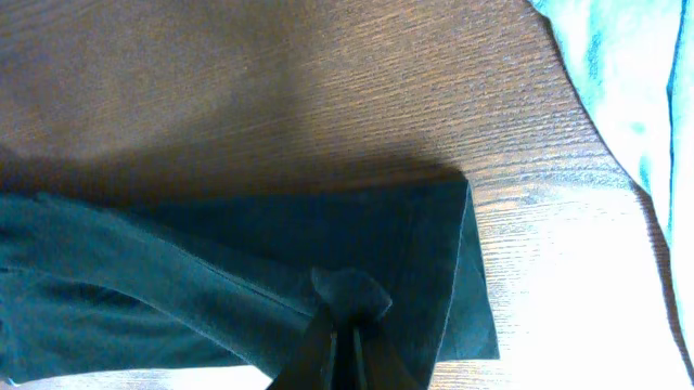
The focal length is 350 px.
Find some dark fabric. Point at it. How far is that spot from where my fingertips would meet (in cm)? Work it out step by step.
Where the fingertips would meet: pixel (343, 323), depth ≈ 9.5 cm
Dark fabric: pixel (167, 286), depth ≈ 24.8 cm
Forward = object depth - fingertip depth = 24.8 - 9.5 = 15.3 cm
Right of the fingertips ≈ -12.5 cm
Down from the fingertips ≈ 3.1 cm
Total distance = √(forward² + right² + down²) = √(15.3² + (-12.5)² + 3.1²) = 20.0 cm
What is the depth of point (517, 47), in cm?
16.0
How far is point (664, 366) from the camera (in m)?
0.175
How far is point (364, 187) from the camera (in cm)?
19.8
